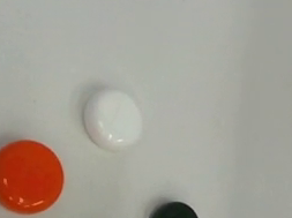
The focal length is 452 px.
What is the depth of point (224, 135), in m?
0.456
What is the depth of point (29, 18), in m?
0.328
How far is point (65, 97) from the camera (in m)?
0.338
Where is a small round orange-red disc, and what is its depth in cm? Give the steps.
Pixel: (27, 176)
Edge pixels: (25, 140), (25, 213)
Span in the image = 213 - 140 = 73 px
Physical span ≈ 4.8 cm
Distance from the camera = focal length · physical span / span in the image = 452 · 4.8 / 73 = 29.7 cm
